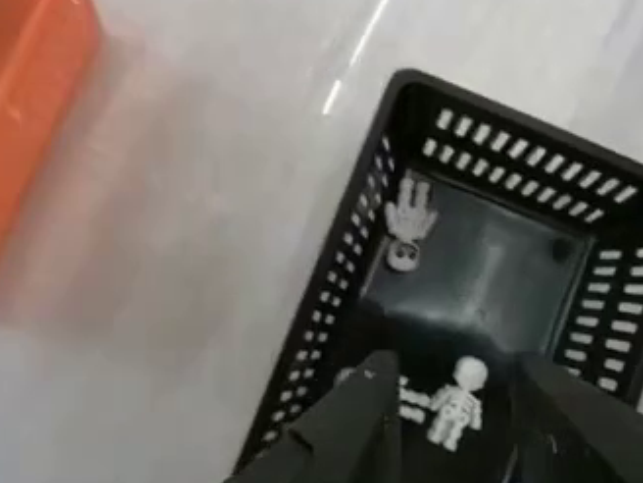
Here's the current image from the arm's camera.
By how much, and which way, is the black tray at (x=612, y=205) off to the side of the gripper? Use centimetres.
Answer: 6.6 centimeters right
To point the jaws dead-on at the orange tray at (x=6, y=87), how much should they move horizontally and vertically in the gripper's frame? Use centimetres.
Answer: 12.8 centimeters left, then 4.2 centimeters up
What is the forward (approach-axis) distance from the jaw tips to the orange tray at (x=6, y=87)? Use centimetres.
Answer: 9.7 centimeters
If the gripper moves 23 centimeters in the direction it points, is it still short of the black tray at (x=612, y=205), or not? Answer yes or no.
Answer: No
